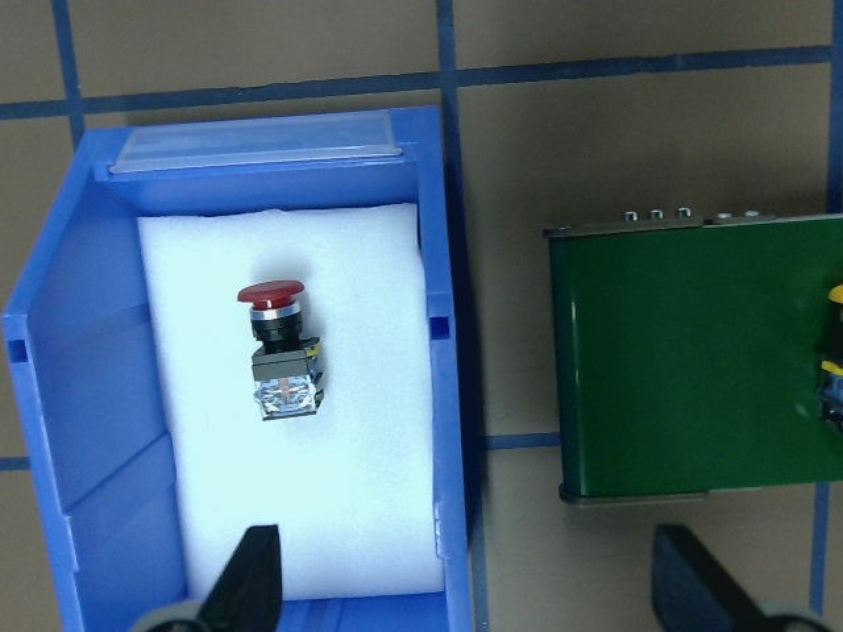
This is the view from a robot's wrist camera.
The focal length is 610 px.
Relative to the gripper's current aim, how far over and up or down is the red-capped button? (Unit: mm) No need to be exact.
95 millimetres to the left, 18 millimetres up
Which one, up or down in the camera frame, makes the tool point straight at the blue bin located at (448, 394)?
Up
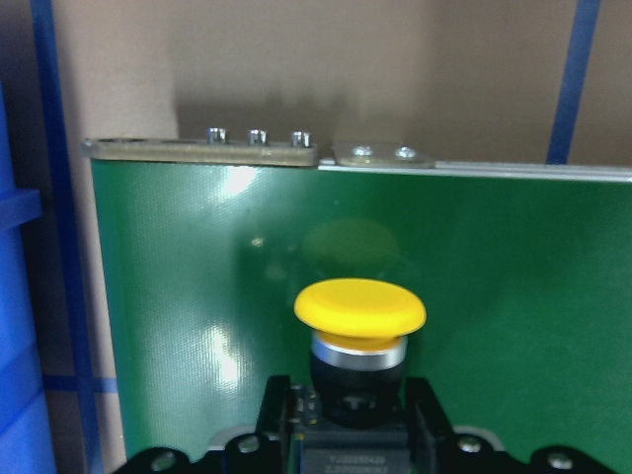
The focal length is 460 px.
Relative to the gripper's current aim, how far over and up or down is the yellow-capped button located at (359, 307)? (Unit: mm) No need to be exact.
0 millimetres to the right, 39 millimetres up
